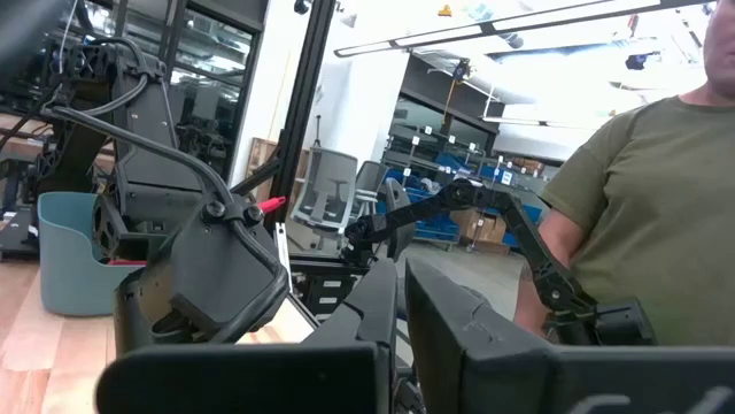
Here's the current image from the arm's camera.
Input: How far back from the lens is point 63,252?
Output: approx. 42.6 cm
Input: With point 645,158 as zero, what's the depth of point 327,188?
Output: approx. 278.9 cm
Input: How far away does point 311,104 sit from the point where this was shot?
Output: approx. 75.9 cm
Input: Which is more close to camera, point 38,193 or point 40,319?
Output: point 40,319
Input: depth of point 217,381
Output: approx. 3.6 cm
